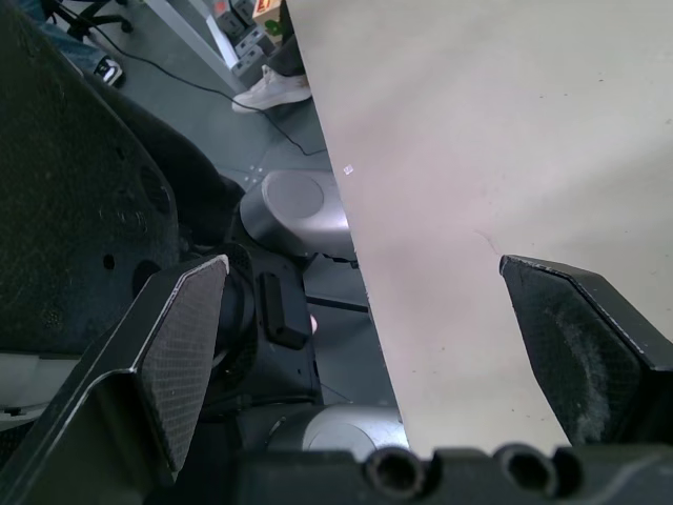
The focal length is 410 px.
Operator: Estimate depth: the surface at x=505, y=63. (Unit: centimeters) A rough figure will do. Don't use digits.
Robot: eighteen centimetres
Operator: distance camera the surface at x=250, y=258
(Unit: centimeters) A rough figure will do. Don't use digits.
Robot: thirty-four centimetres
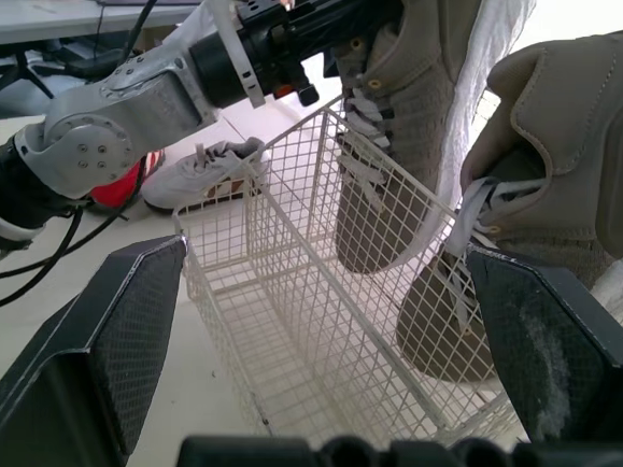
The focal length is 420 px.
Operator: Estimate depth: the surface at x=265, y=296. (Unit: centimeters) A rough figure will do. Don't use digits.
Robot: forty-two centimetres
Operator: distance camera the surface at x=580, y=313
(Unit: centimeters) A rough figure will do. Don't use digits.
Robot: seven centimetres
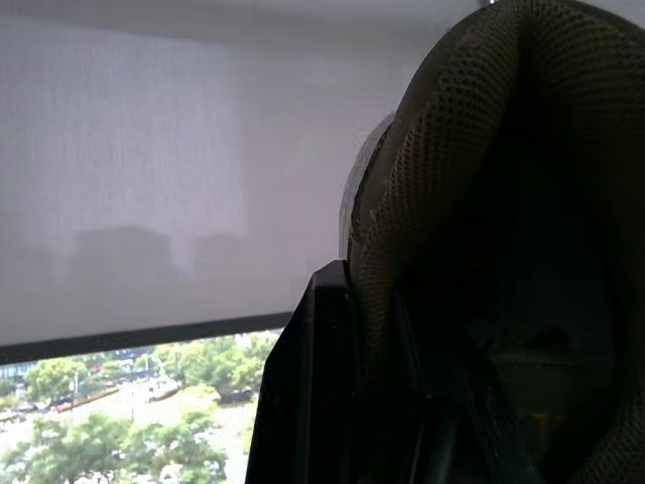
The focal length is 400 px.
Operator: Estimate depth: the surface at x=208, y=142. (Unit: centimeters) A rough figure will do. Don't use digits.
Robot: fifty-one centimetres
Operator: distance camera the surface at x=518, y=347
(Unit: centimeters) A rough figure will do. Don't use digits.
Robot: ten centimetres
